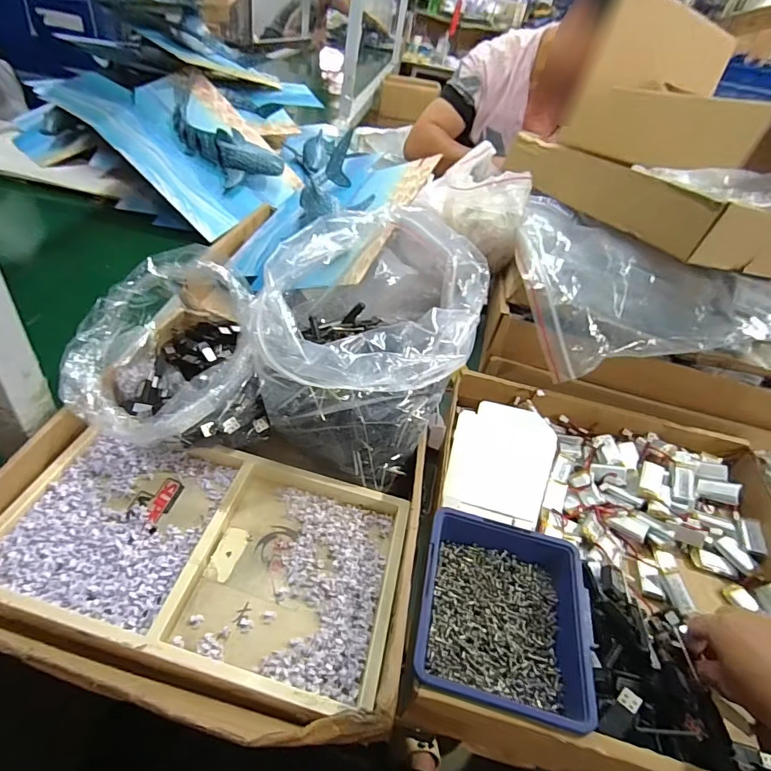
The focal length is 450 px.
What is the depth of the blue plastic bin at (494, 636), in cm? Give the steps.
Edges: (437, 512), (592, 730)
Physical size ≈ 20.9 cm
Size in pixels = √((592 - 437)² + (730 - 512)²) = 267 px
Depth = focal length · physical size / size in pixels = 450 · 20.9 / 267 = 35.2 cm
